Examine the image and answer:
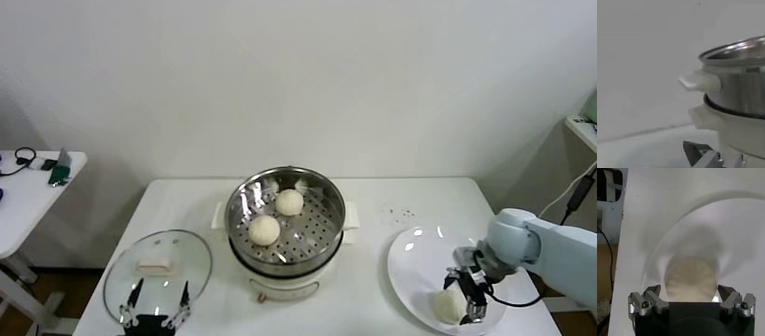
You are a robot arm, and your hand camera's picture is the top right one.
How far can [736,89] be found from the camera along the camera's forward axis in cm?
32.3

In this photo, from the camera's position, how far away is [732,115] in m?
0.34

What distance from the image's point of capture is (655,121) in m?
0.73

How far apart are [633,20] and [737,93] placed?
17.02 inches

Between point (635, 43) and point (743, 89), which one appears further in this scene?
point (635, 43)

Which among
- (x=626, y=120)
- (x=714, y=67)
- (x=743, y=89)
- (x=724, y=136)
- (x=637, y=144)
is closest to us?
(x=743, y=89)

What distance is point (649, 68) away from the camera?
0.69 metres

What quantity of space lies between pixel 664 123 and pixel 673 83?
0.12m

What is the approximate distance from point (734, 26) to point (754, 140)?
0.44m

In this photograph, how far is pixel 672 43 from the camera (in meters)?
0.69

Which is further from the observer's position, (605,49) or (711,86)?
(605,49)

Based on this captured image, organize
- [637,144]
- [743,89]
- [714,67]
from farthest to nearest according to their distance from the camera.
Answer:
[637,144]
[714,67]
[743,89]

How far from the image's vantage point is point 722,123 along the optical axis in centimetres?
35.8

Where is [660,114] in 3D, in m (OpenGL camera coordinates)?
(-0.063, -0.092, -0.724)

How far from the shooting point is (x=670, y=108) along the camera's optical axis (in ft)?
2.38

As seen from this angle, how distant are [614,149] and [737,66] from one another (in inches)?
17.86

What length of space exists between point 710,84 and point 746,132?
0.08 metres

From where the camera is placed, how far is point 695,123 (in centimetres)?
39.0

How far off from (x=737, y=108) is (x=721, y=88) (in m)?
0.03

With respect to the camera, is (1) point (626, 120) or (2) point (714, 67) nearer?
(2) point (714, 67)

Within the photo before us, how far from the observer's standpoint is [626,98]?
2.292ft

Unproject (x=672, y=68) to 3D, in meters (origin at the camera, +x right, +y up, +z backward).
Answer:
(-0.028, 0.044, -0.702)

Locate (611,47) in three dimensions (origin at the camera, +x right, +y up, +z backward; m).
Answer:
(-0.195, 0.103, -0.664)
